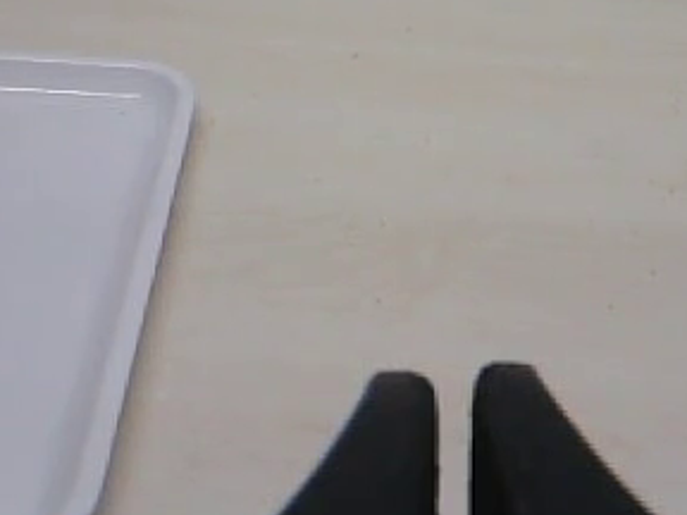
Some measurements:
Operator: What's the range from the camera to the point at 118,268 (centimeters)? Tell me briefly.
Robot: The point at 118,268 is at a depth of 41.8 centimeters.
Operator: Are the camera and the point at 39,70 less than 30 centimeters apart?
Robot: no
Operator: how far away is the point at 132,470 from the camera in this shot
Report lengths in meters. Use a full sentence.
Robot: The z-distance from the camera to the point at 132,470 is 0.351 meters.
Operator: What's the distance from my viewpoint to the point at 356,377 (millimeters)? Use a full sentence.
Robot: The point at 356,377 lies at roughly 385 millimeters from the camera.
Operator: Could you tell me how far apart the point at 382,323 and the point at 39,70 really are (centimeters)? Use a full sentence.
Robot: The segment joining the point at 382,323 and the point at 39,70 has a length of 20.2 centimeters.
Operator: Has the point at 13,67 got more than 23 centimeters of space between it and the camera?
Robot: yes
